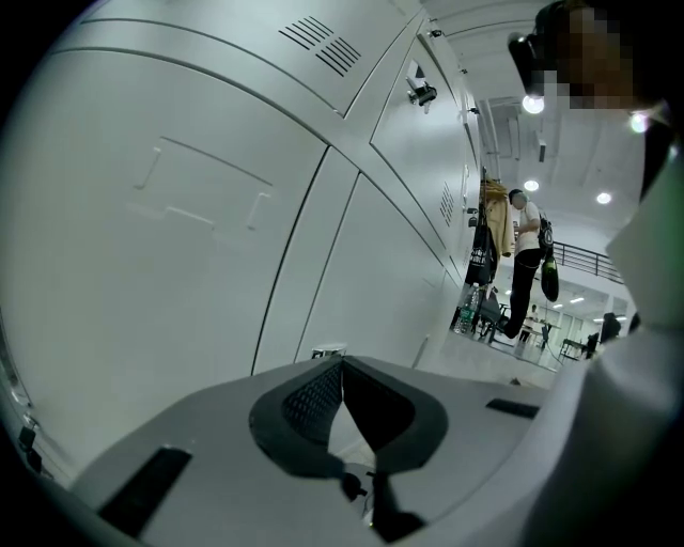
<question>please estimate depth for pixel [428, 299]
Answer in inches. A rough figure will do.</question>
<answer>It's 11 inches away.</answer>
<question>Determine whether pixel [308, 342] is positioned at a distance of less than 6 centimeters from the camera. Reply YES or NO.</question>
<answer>NO</answer>
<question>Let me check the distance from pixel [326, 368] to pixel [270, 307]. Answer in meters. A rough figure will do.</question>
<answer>It's about 0.05 meters.</answer>
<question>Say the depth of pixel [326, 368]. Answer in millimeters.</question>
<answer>It's roughly 87 millimeters from the lens.</answer>
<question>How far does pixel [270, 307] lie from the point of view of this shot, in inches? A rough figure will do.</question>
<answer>Its depth is about 4 inches.</answer>
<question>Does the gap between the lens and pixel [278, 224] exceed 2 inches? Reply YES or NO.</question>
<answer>YES</answer>
